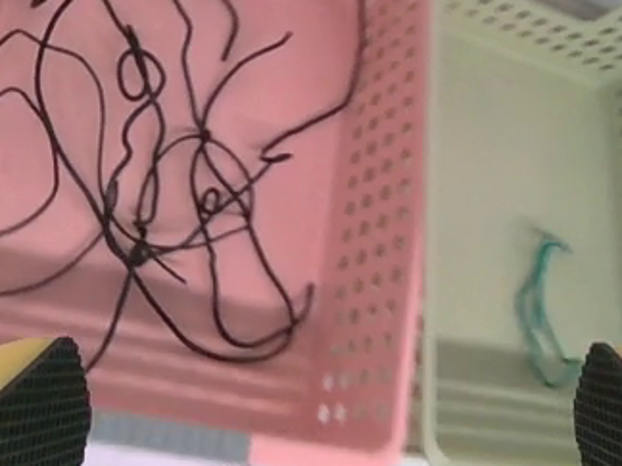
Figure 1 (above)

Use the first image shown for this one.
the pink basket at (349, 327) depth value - 14 inches
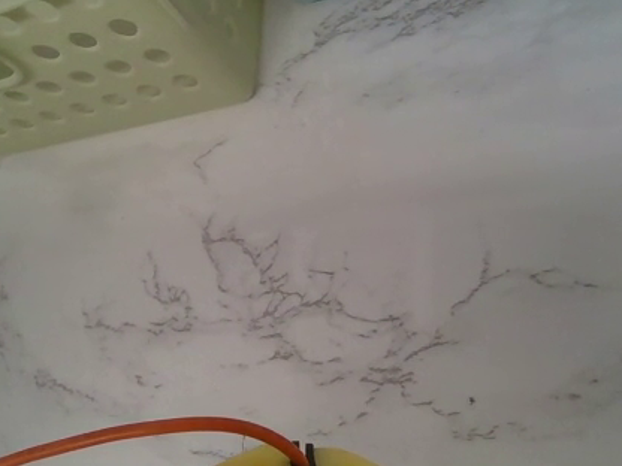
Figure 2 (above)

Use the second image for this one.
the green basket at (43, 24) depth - 6 inches
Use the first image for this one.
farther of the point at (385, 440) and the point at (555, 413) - The point at (555, 413)
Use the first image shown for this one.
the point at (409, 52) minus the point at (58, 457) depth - 11 inches
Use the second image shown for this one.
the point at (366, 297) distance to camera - 7 inches
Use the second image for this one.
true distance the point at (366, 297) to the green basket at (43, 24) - 5 inches
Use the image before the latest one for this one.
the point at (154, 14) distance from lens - 16 inches
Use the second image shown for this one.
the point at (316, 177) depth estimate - 7 inches
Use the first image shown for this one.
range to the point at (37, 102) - 14 inches
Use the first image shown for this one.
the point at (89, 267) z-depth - 14 inches
